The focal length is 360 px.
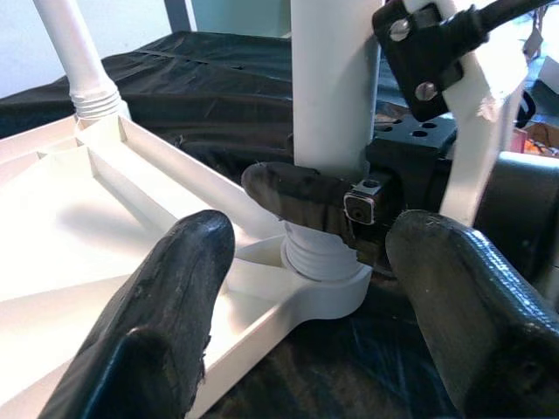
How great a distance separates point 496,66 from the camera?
0.308ft

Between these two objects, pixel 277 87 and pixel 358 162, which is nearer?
pixel 358 162

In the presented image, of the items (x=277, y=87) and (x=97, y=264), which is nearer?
(x=97, y=264)

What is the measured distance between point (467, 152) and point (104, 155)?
0.280 metres

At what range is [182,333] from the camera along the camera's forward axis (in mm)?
62

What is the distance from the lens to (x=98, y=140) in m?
0.307

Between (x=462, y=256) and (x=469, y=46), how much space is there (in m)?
0.055

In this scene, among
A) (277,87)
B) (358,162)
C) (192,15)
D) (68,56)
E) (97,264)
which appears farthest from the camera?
(192,15)

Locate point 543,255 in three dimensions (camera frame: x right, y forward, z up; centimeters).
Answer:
(7.5, 10.1, -1.4)

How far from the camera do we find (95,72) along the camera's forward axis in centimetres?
30.7

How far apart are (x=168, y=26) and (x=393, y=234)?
783 millimetres

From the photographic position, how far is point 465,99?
9.5 centimetres

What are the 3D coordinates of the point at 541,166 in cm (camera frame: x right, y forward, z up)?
(7.5, 10.2, 1.2)

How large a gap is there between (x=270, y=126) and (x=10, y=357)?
0.254m

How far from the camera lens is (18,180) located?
25.5 centimetres

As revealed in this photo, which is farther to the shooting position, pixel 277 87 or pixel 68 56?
pixel 277 87

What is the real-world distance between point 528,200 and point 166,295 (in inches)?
3.90

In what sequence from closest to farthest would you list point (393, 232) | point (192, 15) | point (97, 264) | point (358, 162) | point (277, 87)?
point (393, 232) < point (358, 162) < point (97, 264) < point (277, 87) < point (192, 15)

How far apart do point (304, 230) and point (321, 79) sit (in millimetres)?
62

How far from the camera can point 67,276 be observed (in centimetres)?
19.4

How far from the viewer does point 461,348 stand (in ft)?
0.214

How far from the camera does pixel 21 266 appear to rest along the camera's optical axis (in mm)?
196

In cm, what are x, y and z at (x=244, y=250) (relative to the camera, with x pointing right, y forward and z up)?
(-2.0, 18.0, -2.2)
